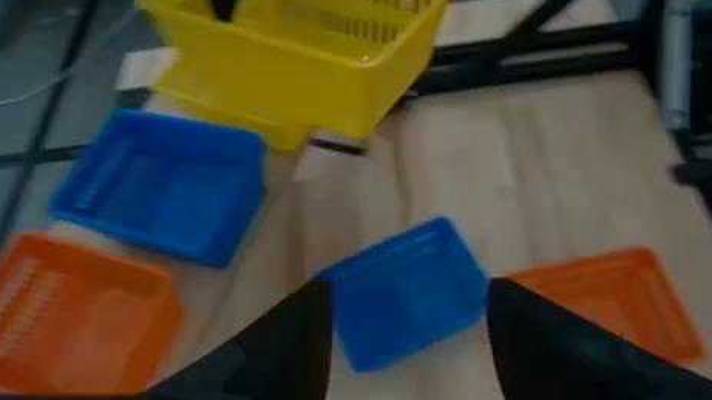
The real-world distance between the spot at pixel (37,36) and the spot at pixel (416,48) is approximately 275.8 cm.
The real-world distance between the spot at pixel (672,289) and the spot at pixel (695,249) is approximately 11.3 cm.
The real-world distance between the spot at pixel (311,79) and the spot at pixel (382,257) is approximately 29.2 cm.
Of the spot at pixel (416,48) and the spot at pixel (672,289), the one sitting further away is the spot at pixel (672,289).
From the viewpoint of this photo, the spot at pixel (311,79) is 26.9 cm away.
